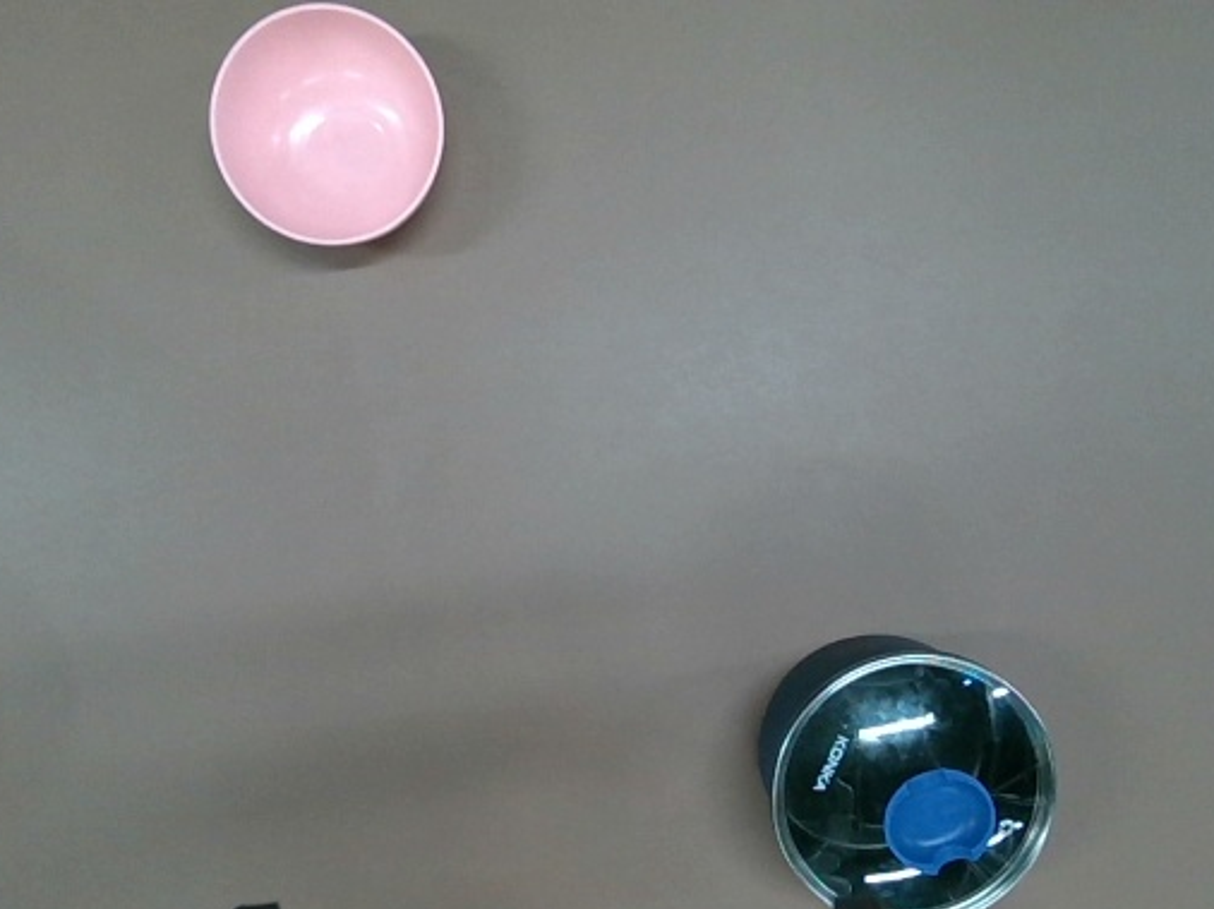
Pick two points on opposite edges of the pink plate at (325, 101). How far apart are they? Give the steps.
Real size ≈ 13.3 cm
Edge pixels: (212, 123), (442, 123)
Size in pixels = 442 - 212 = 230 px
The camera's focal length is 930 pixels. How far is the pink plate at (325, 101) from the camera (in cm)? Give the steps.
Depth = focal length * real size / size in pixels = 930 * 13.3 / 230 = 53.8 cm
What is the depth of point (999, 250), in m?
0.598
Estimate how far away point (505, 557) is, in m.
0.618
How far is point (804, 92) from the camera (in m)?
0.585
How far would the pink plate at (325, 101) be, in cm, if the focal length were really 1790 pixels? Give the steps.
Depth = focal length * real size / size in pixels = 1790 * 13.3 / 230 = 103.5 cm
